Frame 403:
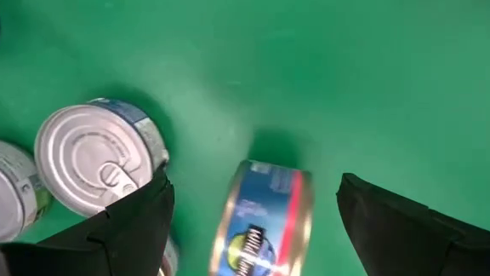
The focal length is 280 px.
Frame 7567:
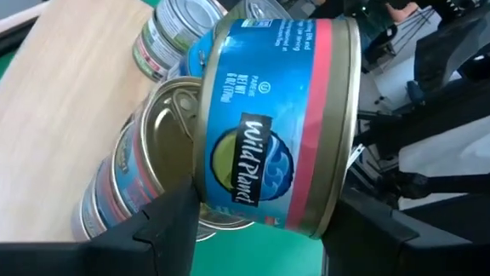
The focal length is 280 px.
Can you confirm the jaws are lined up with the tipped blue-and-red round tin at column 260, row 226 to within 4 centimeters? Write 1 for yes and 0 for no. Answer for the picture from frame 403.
1

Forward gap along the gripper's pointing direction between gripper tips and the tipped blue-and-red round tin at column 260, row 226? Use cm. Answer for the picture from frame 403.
Roughly 1.4 centimeters.

